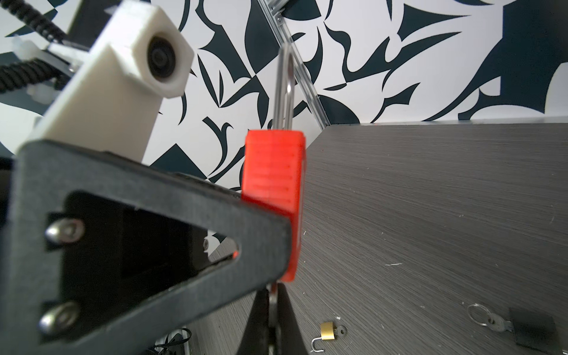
1. Which is nearest the camera out of the key at (x=272, y=303) and the surface at (x=443, y=282)? Format: JSON
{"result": "key at (x=272, y=303)"}
2. Which is nearest the camera out of the surface at (x=502, y=304) and the surface at (x=170, y=123)? Format: JSON
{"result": "surface at (x=502, y=304)"}
3. Which is nearest the camera out of the surface at (x=215, y=70) and the surface at (x=441, y=173)? Format: JSON
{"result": "surface at (x=441, y=173)"}
4. Which is nearest the camera out of the surface at (x=241, y=69) and the surface at (x=457, y=182)? Format: JSON
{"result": "surface at (x=457, y=182)"}
5. how far is the surface at (x=441, y=173) from the key at (x=272, y=303) in real life
I need it in inches. Format: JSON
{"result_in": 17.4}
6. How far would I have to move to get from the surface at (x=443, y=282) to the surface at (x=241, y=69) in a straight line in inches? Format: JSON
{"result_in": 26.5}
